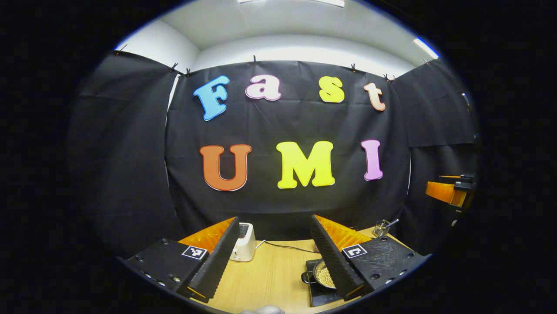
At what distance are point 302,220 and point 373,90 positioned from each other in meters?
0.951

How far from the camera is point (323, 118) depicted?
623 mm

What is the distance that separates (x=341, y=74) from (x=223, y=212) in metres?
1.094

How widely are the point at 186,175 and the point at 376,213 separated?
3.701 feet

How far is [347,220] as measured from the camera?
0.636m

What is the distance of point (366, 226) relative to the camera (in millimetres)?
641

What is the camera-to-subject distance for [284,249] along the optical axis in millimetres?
464

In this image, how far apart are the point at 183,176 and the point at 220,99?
506mm

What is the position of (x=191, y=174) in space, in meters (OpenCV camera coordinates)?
(-0.448, 0.092, 0.620)

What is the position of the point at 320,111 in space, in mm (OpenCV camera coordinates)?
(205, -263, 621)

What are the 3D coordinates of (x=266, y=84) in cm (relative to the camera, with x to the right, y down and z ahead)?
(-5.6, -42.5, 61.2)

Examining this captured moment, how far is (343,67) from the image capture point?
604mm

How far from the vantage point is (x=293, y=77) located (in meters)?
0.612

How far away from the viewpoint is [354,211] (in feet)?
2.081

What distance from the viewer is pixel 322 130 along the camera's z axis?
2.052ft

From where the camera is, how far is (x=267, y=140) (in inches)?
24.45

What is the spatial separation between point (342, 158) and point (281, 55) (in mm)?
763

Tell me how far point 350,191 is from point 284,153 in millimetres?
406
